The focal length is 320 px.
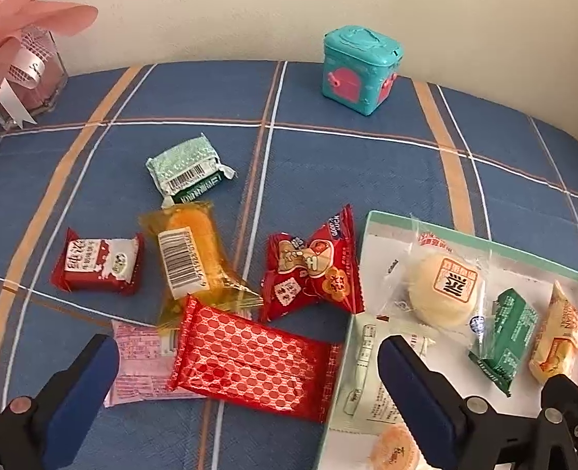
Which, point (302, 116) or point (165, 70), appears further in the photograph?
point (165, 70)

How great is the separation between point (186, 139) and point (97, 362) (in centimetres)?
28.3

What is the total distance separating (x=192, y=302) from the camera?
0.188 meters

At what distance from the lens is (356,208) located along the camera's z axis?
28.4cm

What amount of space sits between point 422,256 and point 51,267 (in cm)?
31.9

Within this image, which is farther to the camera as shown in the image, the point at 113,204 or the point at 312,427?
the point at 113,204

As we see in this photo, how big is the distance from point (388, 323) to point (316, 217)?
0.359ft

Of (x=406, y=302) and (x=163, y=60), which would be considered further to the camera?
(x=163, y=60)

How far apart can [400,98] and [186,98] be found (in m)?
0.280

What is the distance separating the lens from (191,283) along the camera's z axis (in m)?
0.195

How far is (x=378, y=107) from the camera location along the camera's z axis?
1.210ft

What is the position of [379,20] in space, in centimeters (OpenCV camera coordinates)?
(14.3, -31.1, 37.6)

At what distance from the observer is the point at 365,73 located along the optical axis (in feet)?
1.015

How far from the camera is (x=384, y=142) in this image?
1.082 ft

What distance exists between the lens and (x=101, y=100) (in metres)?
0.365

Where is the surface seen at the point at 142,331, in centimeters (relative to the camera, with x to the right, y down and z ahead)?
(-9.7, 6.5, 19.0)

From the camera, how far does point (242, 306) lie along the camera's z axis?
0.216 meters

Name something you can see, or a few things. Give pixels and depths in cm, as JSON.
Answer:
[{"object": "yellow cake", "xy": [185, 255], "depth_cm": 20.3}, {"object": "pale green packet", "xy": [185, 169], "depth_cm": 27.0}, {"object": "pink packet", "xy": [139, 368], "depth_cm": 17.5}, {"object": "red honeycomb-pattern packet", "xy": [253, 367], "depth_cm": 18.6}]
